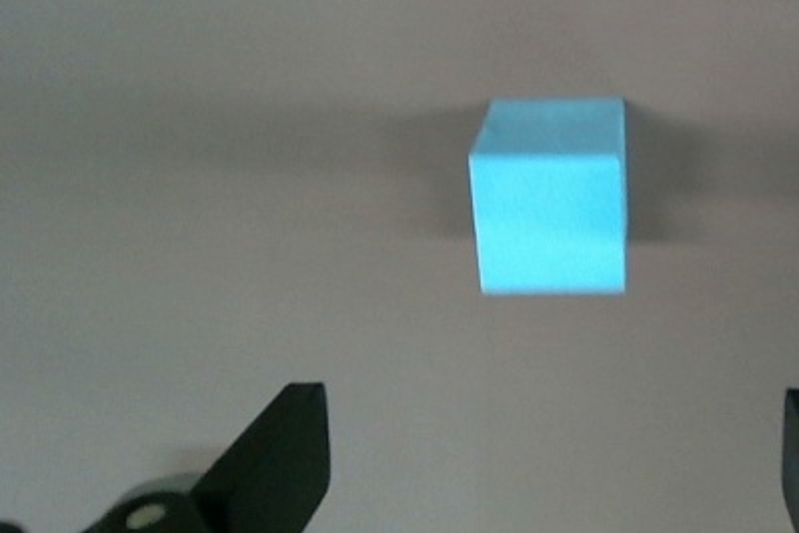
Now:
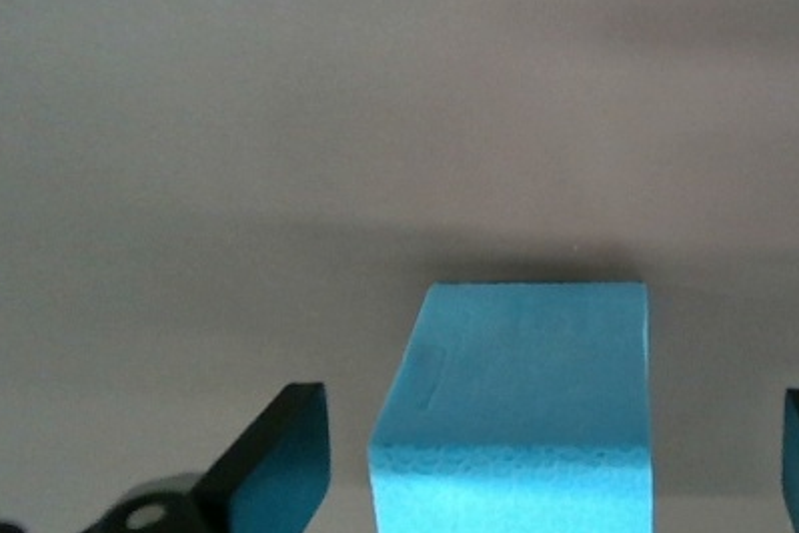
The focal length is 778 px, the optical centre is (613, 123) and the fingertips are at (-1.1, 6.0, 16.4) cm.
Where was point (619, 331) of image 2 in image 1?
[607, 116]
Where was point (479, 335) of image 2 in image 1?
[524, 120]
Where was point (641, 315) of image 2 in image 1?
[620, 110]
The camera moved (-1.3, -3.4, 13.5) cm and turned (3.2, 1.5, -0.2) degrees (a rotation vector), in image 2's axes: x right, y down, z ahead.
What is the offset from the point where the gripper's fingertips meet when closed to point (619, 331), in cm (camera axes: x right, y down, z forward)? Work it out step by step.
Match in image 1: (607, 116)
Lens distortion: small
Without the rotation = (607, 116) rotated by (-3.2, -1.5, 0.2) degrees = (587, 159)
Disparity in y = 159 − 331 = -172 px
Pixels from centre = 159 − 123 = 36 px
Depth = (focal length × move down − pixels from centre × move ahead) / disparity = (778 × (-3.4) − 36 × 13.5) / (-172) = (-2645.2 − 486) / (-172) = -3131.2 / (-172) = 18.2 cm
Right of the camera = (x − centre x) × depth / focal length = (619 − 613) × 18.2 / 778 = 0.1 cm
Down from the camera = (y − centre y) × depth / focal length = (331 − 123) × 18.2 / 778 = 4.9 cm
Offset = (right, down, depth) − fingertips = (0.1, 4.9, 18.2) − (-1.1, 6.0, 16.4) = (1.2, -1.1, 1.8) cm
Between the fingers? no
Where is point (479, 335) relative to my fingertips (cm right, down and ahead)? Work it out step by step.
Match in image 1: (524, 120)
Lens distortion: small
Without the rotation = (524, 120) rotated by (-3.2, -1.5, 0.2) degrees = (503, 163)
Disparity in y = 163 − 335 = -172 px
Pixels from centre = 163 − 123 = 40 px
Depth = (focal length × move down − pixels from centre × move ahead) / disparity = (778 × (-3.4) − 40 × 13.5) / (-172) = (-2645.2 − 540) / (-172) = -3185.2 / (-172) = 18.5 cm
Right of the camera = (x − centre x) × depth / focal length = (479 − 613) × 18.5 / 778 = -3.2 cm
Down from the camera = (y − centre y) × depth / focal length = (335 − 123) × 18.5 / 778 = 5.0 cm
Offset = (right, down, depth) − fingertips = (-3.2, 5.0, 18.5) − (-1.1, 6.0, 16.4) = (-2.1, -1.0, 2.1) cm
Between the fingers? no
